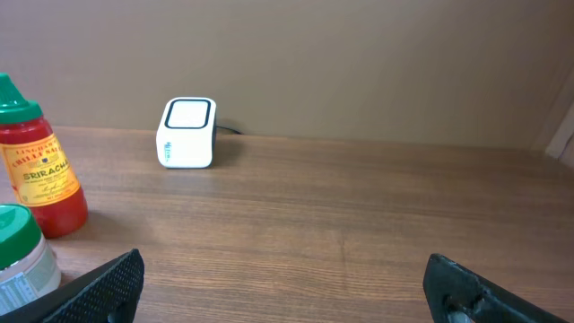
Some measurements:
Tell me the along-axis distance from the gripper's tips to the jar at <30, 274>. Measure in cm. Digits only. 10.9
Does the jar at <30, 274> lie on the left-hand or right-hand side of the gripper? left
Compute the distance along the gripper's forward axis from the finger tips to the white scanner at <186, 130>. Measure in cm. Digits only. 38.4
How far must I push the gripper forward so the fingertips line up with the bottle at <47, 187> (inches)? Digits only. 7.7
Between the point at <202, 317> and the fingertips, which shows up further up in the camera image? the fingertips
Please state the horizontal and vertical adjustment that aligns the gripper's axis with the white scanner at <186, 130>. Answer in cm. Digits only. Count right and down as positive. -16.5, 8.3
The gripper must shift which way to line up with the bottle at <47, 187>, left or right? left
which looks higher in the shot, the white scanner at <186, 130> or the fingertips the white scanner at <186, 130>
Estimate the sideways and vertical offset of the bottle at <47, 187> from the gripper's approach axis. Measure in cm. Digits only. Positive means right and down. -25.7, 8.5
